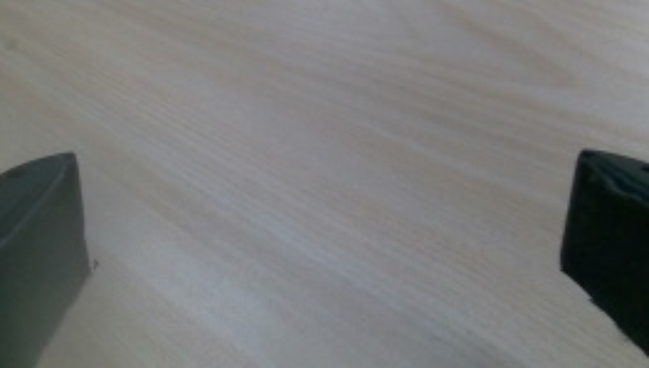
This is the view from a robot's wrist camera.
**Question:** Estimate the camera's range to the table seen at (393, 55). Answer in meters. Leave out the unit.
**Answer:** 0.196

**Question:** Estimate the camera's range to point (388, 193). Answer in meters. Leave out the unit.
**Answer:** 0.165

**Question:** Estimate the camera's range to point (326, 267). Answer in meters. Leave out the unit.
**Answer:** 0.153

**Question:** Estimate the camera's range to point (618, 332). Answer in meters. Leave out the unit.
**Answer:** 0.140

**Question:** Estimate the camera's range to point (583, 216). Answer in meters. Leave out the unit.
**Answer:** 0.093

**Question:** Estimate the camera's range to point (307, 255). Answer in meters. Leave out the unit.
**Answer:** 0.156

